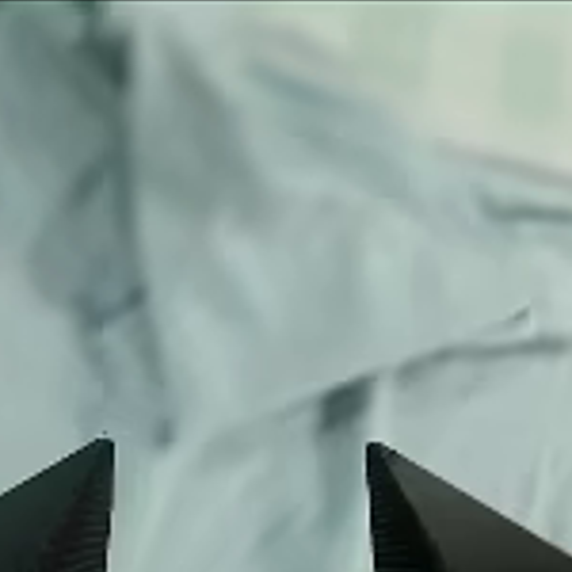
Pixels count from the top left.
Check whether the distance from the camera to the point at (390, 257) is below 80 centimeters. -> yes
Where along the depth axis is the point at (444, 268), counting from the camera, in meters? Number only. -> 0.378
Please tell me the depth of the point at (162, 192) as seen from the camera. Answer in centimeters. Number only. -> 30.2
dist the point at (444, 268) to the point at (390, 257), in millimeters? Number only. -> 29
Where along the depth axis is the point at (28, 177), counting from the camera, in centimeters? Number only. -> 27.6
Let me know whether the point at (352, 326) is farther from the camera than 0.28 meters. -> yes
